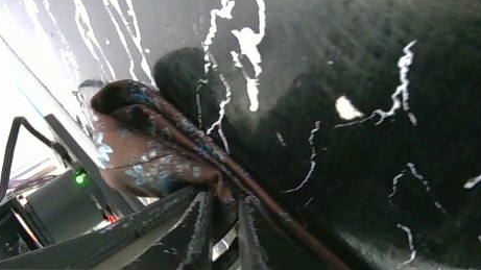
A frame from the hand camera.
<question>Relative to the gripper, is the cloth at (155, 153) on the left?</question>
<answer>Yep.</answer>
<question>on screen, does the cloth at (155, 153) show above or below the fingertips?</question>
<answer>Above.</answer>
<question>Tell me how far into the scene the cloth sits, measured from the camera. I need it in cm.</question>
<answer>15.1 centimetres.</answer>
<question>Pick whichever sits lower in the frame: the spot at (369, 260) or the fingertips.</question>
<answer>The spot at (369, 260).</answer>
